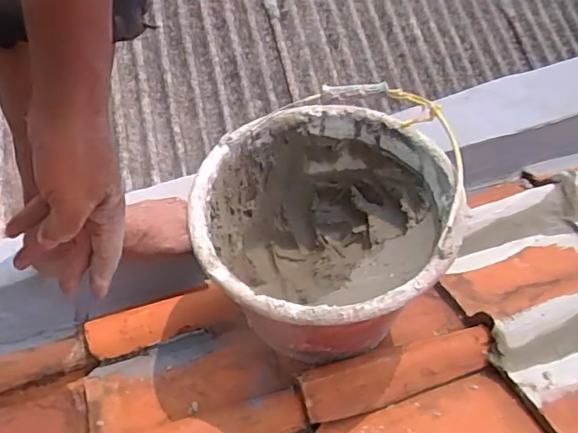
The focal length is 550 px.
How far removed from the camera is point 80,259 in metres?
0.480

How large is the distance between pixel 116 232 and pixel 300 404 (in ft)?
0.906

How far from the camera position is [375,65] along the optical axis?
6.009 feet

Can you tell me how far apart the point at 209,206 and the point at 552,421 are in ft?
1.375

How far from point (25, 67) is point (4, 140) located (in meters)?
1.003

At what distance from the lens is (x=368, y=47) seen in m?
1.860

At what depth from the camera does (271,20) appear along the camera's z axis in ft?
5.969

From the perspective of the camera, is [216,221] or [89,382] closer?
[216,221]

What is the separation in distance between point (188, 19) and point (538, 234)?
1.349 metres

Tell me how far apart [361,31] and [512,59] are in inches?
22.50

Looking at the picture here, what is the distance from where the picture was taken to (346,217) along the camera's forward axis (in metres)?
0.709

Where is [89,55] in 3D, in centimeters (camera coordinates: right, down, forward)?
(-14.5, -11.7, 40.0)

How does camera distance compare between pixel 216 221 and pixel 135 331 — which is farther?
pixel 135 331

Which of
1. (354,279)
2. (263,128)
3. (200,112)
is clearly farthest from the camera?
(200,112)

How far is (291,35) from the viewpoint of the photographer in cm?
181.5

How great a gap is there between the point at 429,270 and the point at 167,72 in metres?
1.326

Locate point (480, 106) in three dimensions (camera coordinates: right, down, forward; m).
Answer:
(0.318, -0.184, 0.917)

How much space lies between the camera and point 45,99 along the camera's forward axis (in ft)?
1.324

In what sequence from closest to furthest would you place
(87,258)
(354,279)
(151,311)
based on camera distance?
(87,258) < (354,279) < (151,311)

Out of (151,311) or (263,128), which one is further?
(151,311)

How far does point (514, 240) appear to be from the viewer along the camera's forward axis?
80.3 centimetres

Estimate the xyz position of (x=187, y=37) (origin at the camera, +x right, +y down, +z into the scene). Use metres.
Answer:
(-0.318, -0.558, 1.722)

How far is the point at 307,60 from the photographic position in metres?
1.782
